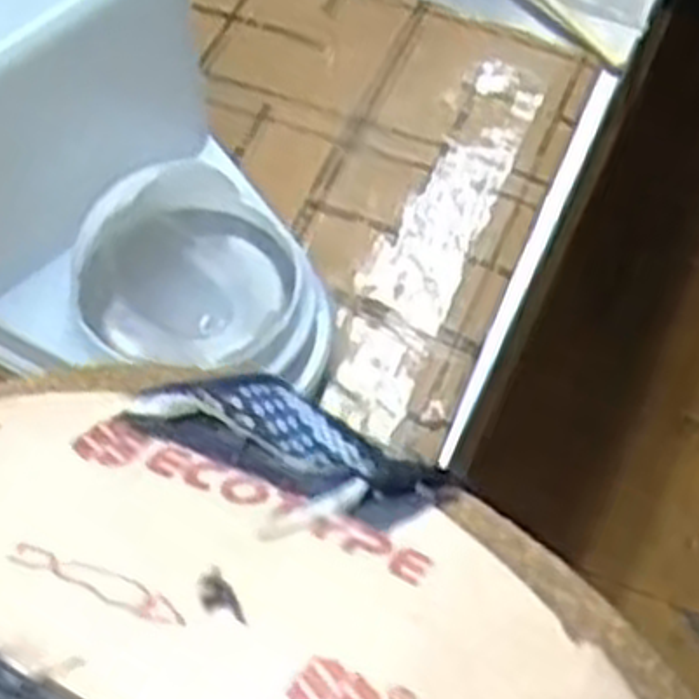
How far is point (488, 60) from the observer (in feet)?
1.587

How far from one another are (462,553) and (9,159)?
234 mm

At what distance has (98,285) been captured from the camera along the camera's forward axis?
38.8 centimetres

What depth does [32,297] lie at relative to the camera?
0.377m

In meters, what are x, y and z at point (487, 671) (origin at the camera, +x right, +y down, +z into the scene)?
(0.015, 0.035, 0.141)

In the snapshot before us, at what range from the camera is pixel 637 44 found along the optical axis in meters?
0.503

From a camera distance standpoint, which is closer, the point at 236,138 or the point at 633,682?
the point at 633,682

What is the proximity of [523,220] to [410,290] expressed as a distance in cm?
5.0

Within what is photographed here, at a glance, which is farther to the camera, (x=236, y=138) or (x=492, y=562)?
(x=236, y=138)

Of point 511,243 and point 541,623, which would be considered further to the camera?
point 511,243

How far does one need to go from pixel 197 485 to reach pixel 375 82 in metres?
0.336

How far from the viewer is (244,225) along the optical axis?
39.9 cm

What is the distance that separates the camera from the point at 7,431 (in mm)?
171

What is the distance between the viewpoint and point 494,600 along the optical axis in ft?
0.496

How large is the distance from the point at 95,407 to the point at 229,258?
22.8 cm

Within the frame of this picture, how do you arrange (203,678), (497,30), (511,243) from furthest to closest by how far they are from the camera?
(497,30) > (511,243) > (203,678)

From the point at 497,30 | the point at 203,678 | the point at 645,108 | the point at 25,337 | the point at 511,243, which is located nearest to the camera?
the point at 203,678

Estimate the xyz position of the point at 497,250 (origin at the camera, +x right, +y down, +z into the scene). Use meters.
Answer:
(0.048, -0.032, 0.437)

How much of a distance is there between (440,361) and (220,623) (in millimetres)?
278

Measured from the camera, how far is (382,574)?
5.90 inches

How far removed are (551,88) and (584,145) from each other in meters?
0.034

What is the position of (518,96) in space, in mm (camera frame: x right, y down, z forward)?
(59, -88, 475)

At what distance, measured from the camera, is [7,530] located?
5.83 inches
